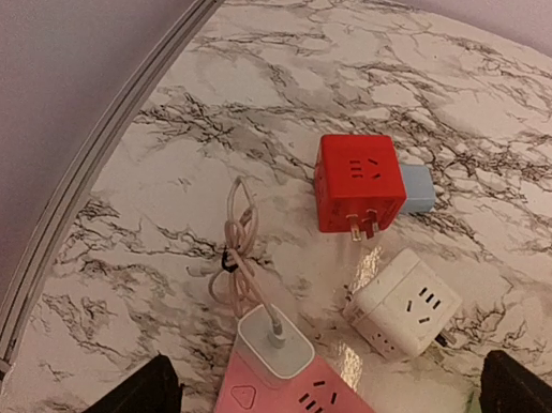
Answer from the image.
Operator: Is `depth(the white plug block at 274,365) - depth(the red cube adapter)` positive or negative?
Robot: Negative.
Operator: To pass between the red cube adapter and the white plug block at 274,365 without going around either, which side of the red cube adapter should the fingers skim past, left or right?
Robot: Left.
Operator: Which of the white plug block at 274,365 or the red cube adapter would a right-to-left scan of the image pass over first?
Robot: The red cube adapter.
